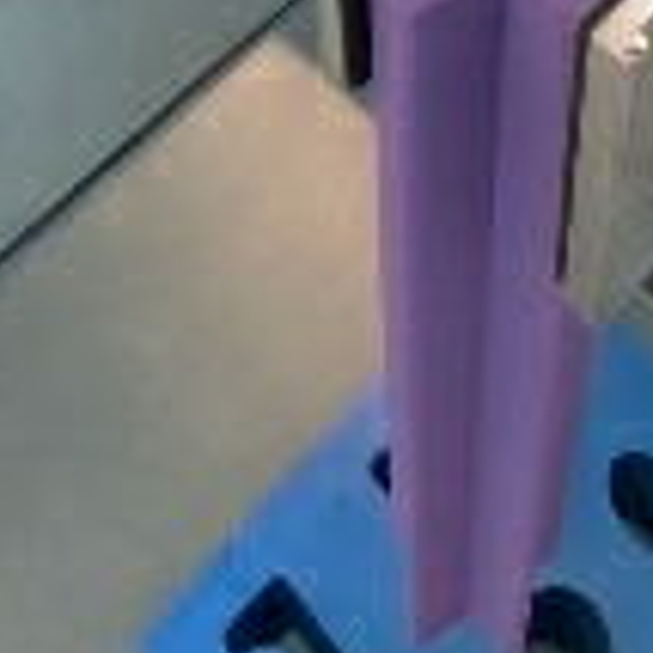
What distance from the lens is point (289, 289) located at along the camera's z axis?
51.6 centimetres

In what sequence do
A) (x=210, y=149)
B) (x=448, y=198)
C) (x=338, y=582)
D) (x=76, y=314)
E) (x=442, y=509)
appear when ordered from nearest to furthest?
1. (x=448, y=198)
2. (x=442, y=509)
3. (x=338, y=582)
4. (x=76, y=314)
5. (x=210, y=149)

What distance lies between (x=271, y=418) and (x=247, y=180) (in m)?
0.118

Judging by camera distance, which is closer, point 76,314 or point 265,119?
point 76,314

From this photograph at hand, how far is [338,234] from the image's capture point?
52.8 centimetres

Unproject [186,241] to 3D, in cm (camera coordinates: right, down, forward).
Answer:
(-7.5, -3.5, 53.5)

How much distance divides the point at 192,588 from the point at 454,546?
217 millimetres

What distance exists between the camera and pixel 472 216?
0.140 meters

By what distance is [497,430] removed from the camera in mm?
172

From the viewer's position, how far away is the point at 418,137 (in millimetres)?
127

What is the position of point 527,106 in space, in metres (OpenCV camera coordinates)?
(0.027, -0.022, 0.123)

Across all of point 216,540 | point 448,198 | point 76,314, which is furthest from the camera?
point 76,314

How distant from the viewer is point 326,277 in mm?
517

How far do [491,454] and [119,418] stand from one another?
342 mm

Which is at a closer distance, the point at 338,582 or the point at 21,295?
the point at 338,582

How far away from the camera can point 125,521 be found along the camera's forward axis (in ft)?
1.534

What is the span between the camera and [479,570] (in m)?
0.205

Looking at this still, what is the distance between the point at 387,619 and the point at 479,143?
0.275 meters

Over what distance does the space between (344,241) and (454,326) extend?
374 mm

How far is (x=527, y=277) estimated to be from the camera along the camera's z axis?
0.142 metres

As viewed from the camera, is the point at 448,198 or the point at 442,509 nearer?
the point at 448,198

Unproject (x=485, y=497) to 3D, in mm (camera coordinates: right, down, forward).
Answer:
(32, 26, 188)

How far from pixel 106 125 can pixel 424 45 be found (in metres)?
0.465
